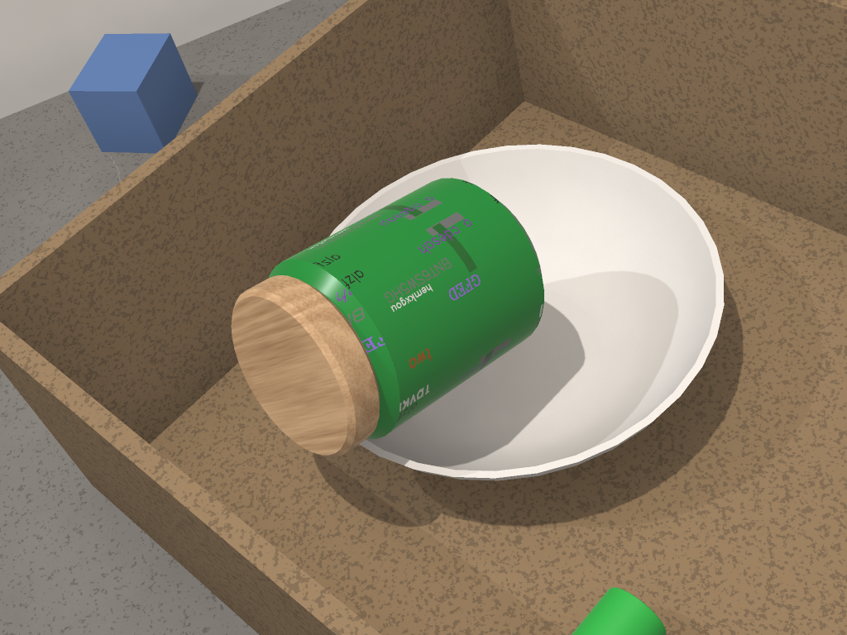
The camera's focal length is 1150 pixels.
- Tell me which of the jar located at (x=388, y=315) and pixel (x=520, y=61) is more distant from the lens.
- Pixel (x=520, y=61).
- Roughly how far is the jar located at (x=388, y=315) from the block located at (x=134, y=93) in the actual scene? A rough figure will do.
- 29 centimeters.
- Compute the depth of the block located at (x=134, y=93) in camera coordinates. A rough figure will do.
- 61 centimeters.
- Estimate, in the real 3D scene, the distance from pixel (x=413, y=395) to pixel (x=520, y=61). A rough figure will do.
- 25 centimeters.
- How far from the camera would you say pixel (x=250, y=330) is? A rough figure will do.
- 41 centimeters.
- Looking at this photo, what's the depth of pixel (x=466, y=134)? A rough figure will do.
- 58 centimeters.
